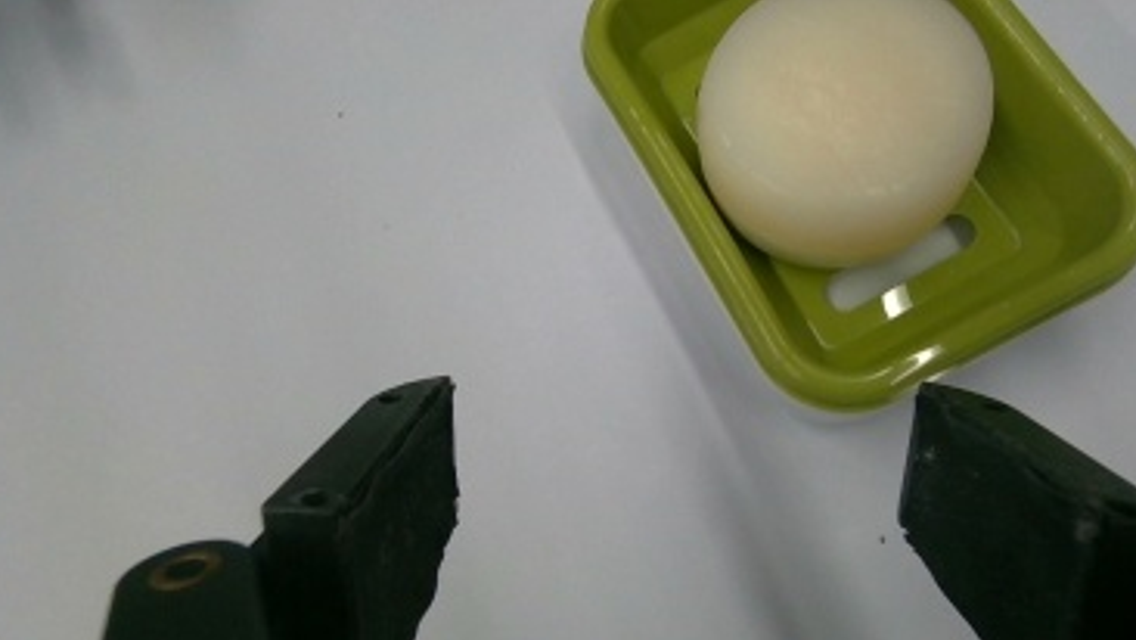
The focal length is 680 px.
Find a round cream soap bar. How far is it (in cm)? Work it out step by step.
Position in the image: (845, 125)
Opposite edges: (699, 155), (982, 155)
Size in pixels = 982 - 699 = 283 px
True size: about 6.0 cm
Depth = focal length * true size / size in pixels = 680 * 6.0 / 283 = 14.4 cm
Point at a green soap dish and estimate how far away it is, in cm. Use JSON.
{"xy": [1081, 215], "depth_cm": 15.6}
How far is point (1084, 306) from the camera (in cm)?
17.2
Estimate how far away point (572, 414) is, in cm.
18.9
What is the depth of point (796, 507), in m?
0.174
